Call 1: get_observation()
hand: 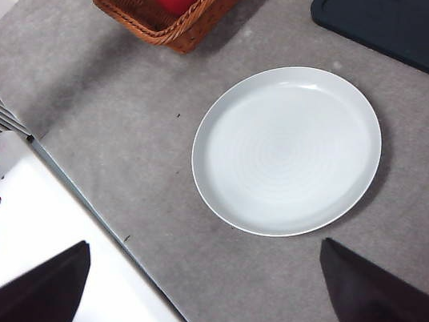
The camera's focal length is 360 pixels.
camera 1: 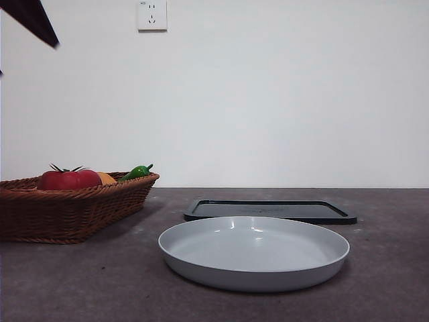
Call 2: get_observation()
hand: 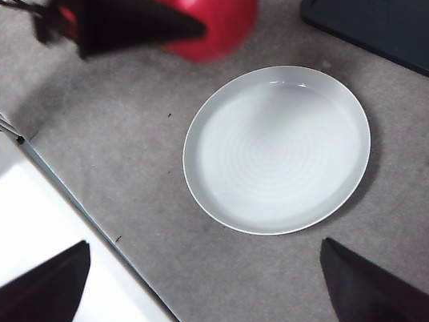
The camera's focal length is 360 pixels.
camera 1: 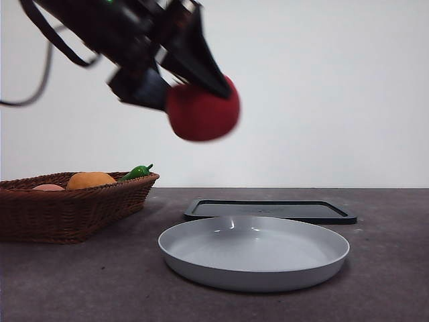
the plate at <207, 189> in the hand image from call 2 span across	7 in
